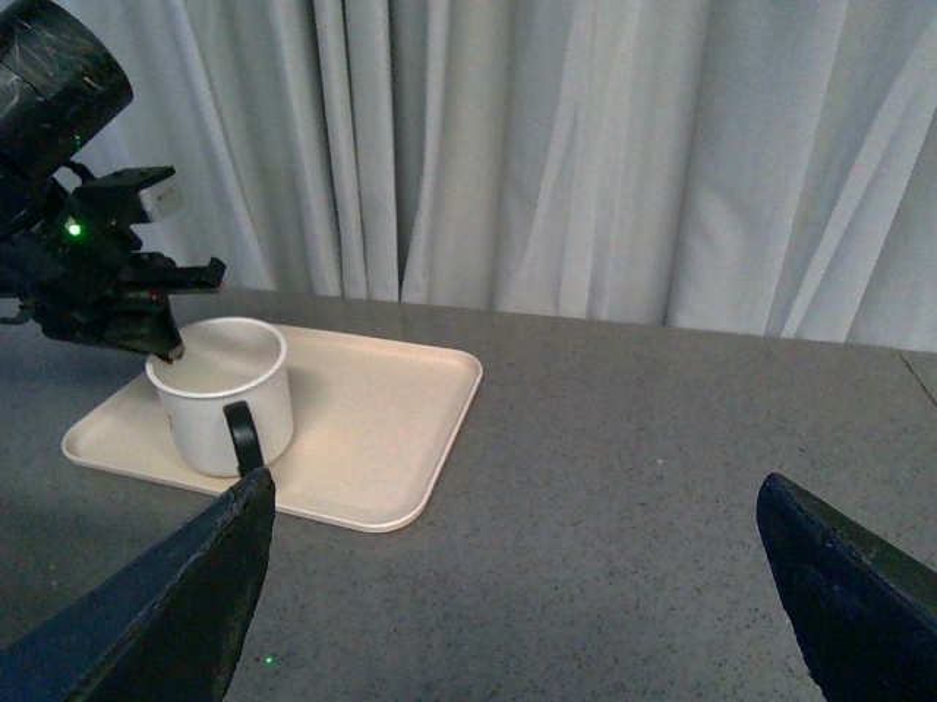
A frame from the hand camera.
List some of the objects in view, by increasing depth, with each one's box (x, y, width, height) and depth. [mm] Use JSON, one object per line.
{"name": "white curtain", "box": [61, 0, 876, 351], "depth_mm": 497}
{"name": "beige tray", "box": [61, 326, 421, 206], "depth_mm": 498}

